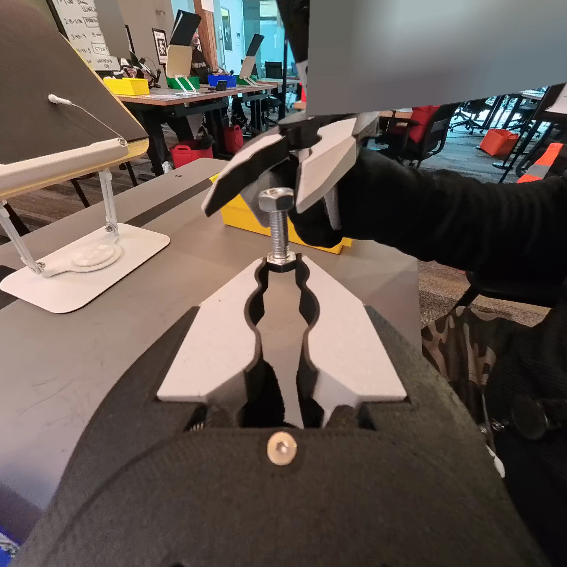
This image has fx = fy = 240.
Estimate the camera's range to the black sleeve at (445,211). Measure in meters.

0.276 m

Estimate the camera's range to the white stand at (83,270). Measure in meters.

0.400 m

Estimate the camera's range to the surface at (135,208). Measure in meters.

0.588 m

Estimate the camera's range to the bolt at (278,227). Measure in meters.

0.123 m

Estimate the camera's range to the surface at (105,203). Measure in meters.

0.433 m

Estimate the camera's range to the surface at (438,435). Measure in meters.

0.055 m

